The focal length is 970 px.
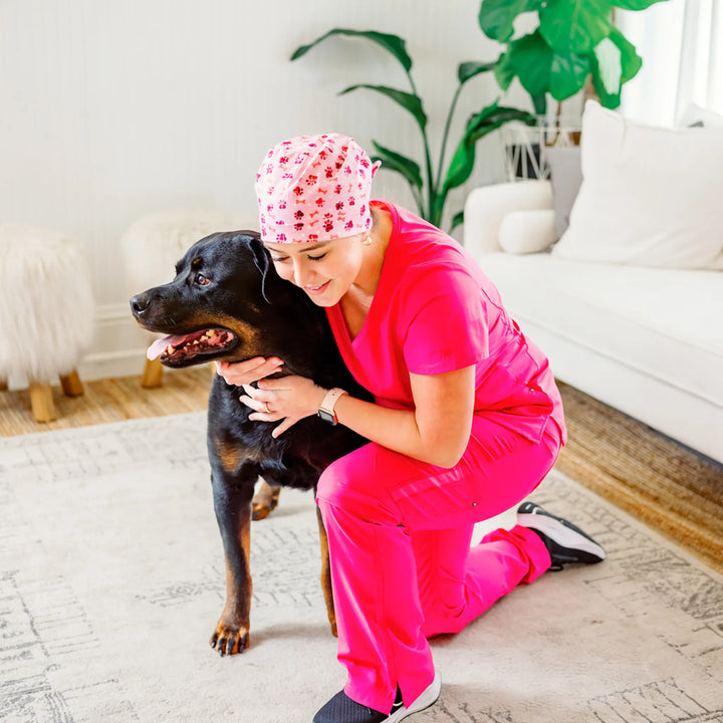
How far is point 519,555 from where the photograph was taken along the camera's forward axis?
207 centimetres

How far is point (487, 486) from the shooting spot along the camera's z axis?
1646 millimetres

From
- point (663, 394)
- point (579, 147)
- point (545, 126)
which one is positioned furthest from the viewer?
point (545, 126)

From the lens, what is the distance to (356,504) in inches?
61.0

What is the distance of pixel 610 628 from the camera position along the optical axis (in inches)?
75.7

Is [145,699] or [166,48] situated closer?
[145,699]

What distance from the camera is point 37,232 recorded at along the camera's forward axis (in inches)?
122

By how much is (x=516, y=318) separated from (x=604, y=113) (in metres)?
0.71

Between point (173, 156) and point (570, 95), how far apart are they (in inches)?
57.0

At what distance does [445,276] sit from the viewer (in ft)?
4.85

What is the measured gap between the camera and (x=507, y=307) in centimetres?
311

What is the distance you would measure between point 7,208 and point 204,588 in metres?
1.84

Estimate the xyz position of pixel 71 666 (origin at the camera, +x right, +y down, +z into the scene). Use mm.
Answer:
(-534, 562, 1788)

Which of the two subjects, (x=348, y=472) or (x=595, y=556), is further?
(x=595, y=556)

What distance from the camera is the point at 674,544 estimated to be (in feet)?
7.44

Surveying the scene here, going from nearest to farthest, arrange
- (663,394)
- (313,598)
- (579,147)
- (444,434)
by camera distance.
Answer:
(444,434) → (313,598) → (663,394) → (579,147)

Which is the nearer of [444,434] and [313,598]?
[444,434]

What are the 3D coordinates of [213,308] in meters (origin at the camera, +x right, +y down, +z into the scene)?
(-0.24, -0.09, 1.60)

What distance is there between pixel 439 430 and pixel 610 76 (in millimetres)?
2371

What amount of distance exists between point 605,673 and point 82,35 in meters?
2.66

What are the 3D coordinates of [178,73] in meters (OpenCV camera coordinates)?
(-0.66, -1.03, 3.47)

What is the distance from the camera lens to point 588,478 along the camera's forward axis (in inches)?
104

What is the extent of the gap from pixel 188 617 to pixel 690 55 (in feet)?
9.35
